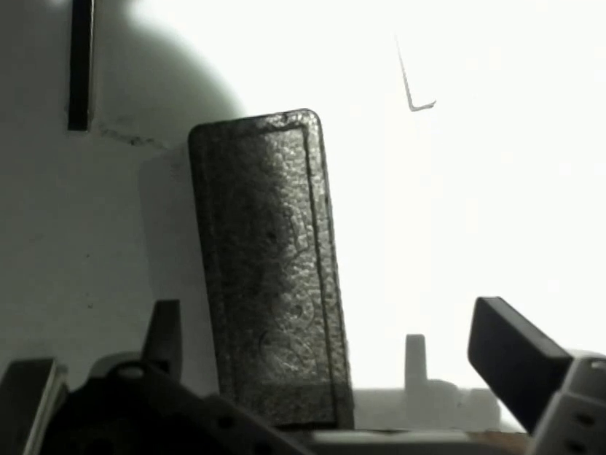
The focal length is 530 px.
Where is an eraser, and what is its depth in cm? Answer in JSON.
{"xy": [269, 270], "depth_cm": 20.8}
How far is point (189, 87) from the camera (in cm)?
22.7
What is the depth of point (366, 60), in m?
0.213
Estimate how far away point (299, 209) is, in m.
0.208
